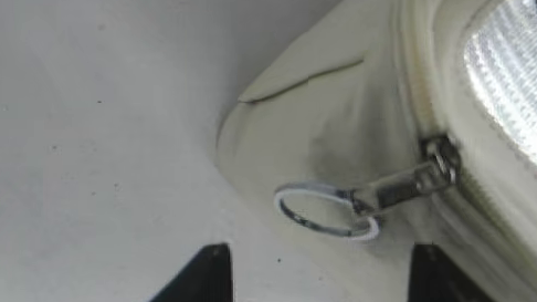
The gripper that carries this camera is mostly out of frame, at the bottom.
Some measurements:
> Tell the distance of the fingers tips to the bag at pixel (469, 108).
Looks like 54 mm.
